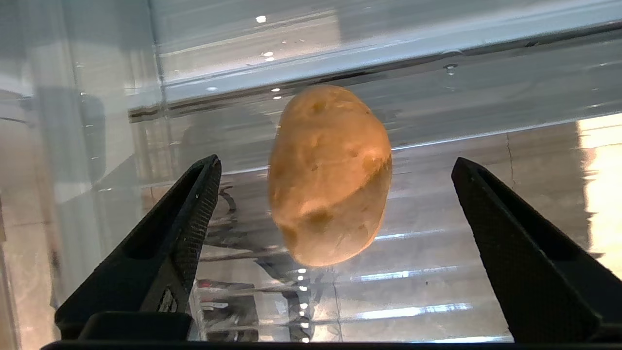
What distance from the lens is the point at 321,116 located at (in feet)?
0.460

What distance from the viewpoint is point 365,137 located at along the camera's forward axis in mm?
137

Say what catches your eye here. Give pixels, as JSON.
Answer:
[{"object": "oblong tan-brown potato", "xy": [330, 175]}, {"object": "see-through fridge drawer", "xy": [437, 291]}]
